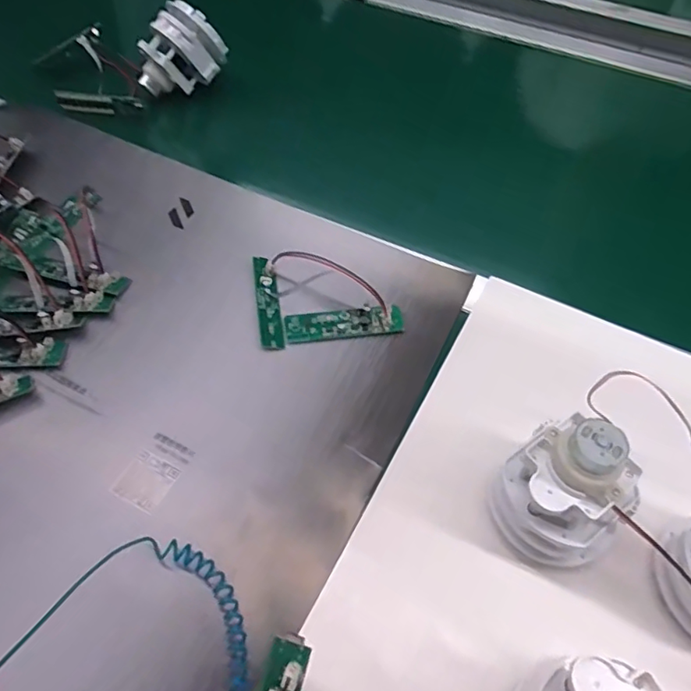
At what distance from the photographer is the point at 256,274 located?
1.340 feet

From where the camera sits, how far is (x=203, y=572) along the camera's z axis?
0.286 metres

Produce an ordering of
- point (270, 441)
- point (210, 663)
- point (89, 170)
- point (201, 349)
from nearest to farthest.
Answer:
1. point (210, 663)
2. point (270, 441)
3. point (201, 349)
4. point (89, 170)

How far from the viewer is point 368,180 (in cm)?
143.9

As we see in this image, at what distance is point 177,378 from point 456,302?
207 mm

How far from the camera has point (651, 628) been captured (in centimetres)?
29.0

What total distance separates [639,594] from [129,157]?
19.63 inches

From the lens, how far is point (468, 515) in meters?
0.317

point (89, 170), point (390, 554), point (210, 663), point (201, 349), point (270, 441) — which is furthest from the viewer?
point (89, 170)

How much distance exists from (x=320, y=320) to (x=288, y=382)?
0.054m

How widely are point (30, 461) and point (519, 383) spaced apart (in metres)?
0.310

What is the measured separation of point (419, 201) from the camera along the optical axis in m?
1.477

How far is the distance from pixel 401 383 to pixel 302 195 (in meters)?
1.163

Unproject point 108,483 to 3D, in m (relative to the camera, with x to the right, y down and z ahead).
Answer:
(-0.135, 0.079, 0.314)

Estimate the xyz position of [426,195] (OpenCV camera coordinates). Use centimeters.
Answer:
(21.6, -40.2, 147.1)

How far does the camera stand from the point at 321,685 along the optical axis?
0.865 ft

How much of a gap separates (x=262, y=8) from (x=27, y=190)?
2.810 feet

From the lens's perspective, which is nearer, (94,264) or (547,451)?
(547,451)

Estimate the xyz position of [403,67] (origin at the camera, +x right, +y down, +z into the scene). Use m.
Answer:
(0.136, -0.648, 1.282)

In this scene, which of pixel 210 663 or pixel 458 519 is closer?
pixel 210 663

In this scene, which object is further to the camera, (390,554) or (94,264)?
(94,264)

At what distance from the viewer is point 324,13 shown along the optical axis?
115.2 centimetres

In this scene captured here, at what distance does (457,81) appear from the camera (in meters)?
1.314
